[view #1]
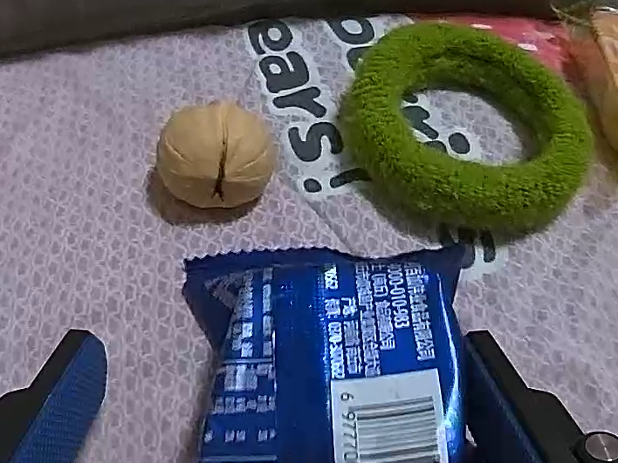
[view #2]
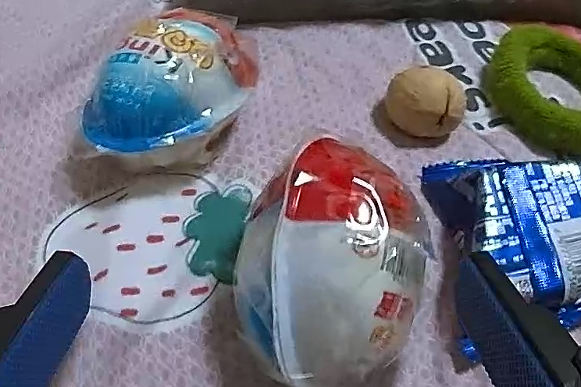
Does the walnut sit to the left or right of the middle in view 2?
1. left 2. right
2.

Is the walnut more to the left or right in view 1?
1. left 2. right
1.

